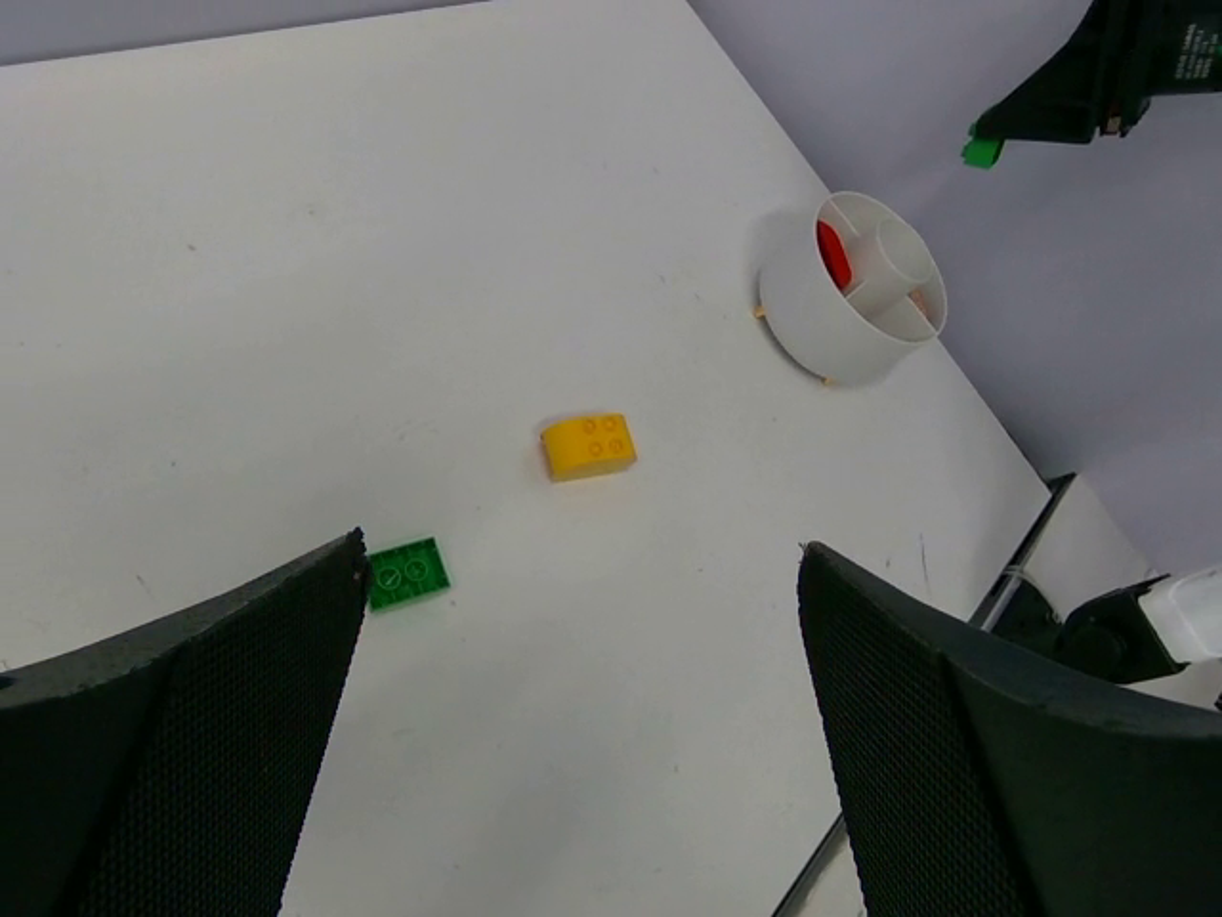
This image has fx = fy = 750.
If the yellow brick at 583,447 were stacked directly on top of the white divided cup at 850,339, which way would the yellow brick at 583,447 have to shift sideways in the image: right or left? Right
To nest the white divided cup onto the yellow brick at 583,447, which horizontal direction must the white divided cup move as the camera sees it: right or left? Left
